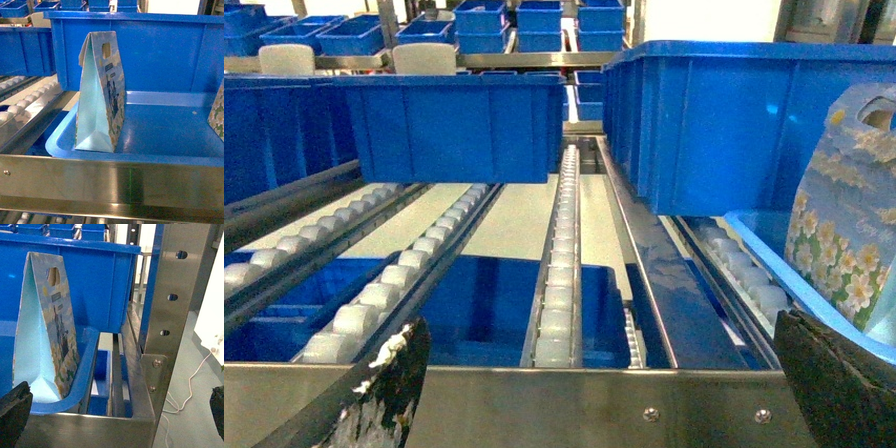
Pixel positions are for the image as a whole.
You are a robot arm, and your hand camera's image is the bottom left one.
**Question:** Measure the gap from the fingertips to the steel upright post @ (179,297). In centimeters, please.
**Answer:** 20.4 cm

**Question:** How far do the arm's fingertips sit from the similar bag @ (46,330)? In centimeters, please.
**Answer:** 14.8 cm

